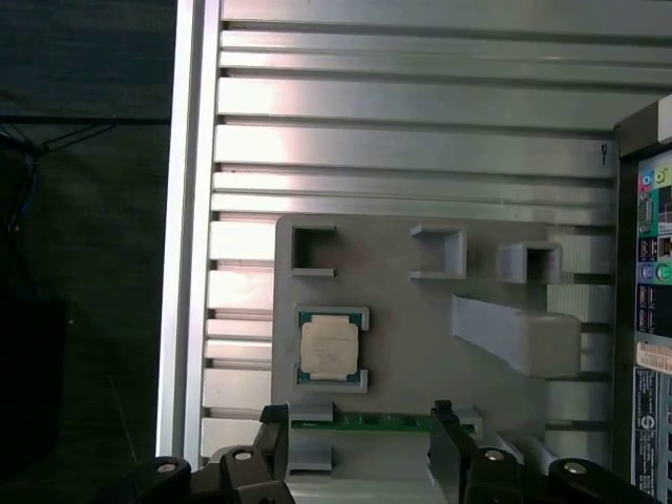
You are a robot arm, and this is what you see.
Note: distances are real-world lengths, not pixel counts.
I'm wondering how far point [166, 170] is from point [172, 324]. -> Roughly 39.2 in
Measure point [454, 302] to point [237, 375], straight line. -> Roughly 7.2 in
Camera distance of point [121, 86]? -> Roughly 48.0 in
Depth check: which is nearer the camera, point [172, 324] or point [166, 170]? -> Point [172, 324]
Say the depth of point [237, 375]. -> Roughly 13.3 in
